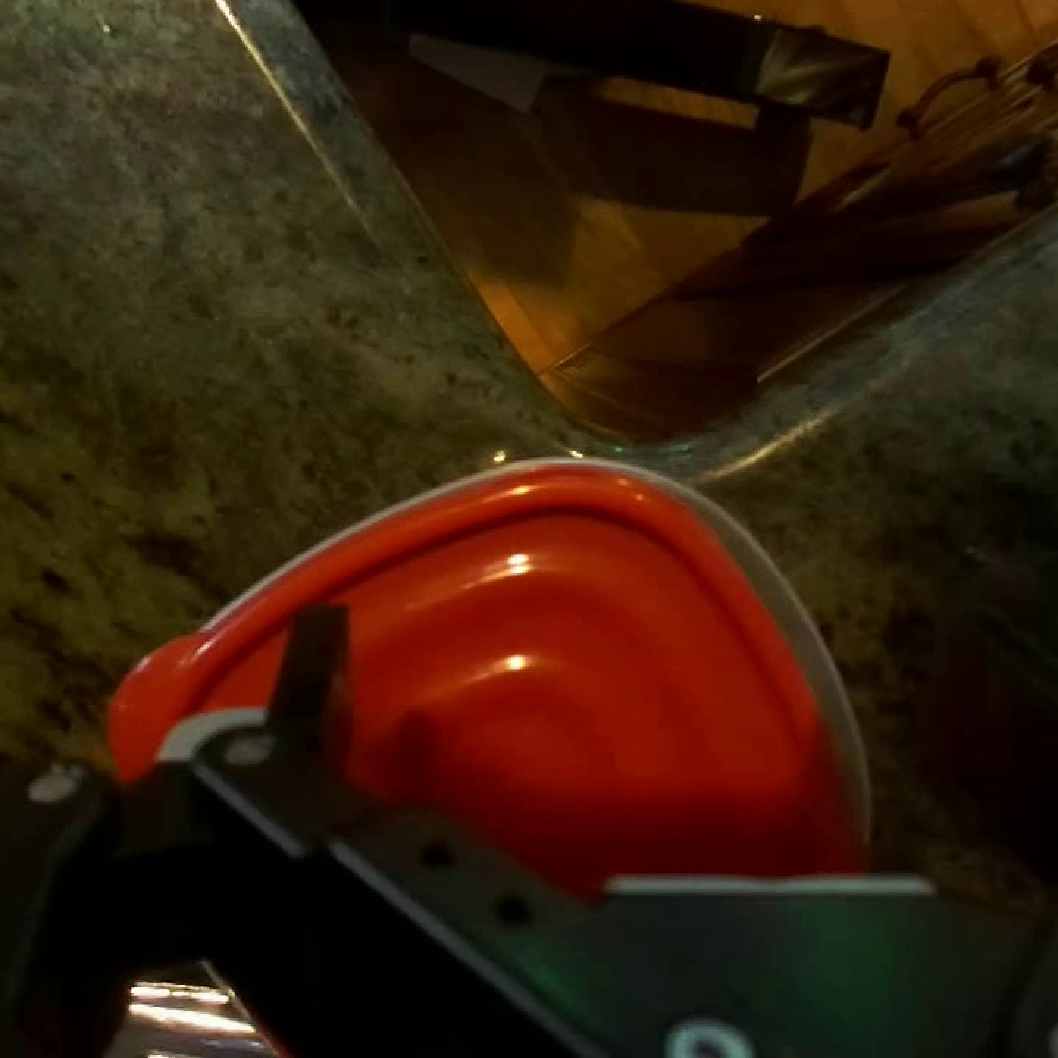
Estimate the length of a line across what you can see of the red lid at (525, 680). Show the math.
Real span ≈ 16.1 cm
Endpoints: (109, 716), (794, 658)
Span in pixels = √((794 − 109)² + (716 − 658)²) = 687 px
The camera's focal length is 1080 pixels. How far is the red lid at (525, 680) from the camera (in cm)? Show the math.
Depth = focal length × real span / span in pixels = 1080 × 16.1 / 687 = 25.3 cm
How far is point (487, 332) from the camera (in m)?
0.33
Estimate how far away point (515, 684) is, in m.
0.25
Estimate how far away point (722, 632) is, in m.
0.25
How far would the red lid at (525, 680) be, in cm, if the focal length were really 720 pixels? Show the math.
Depth = focal length × real span / span in pixels = 720 × 16.1 / 687 = 16.9 cm
